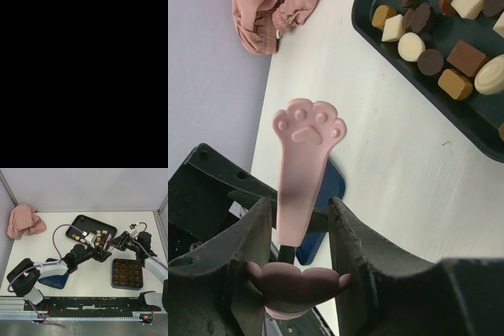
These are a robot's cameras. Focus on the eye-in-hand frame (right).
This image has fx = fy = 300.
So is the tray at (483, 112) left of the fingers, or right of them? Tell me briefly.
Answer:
Measured against the claw, the tray at (483, 112) lies right.
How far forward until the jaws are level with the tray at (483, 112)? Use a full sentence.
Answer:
Along where the gripper points, the separation between its tips and the tray at (483, 112) is 0.127m.
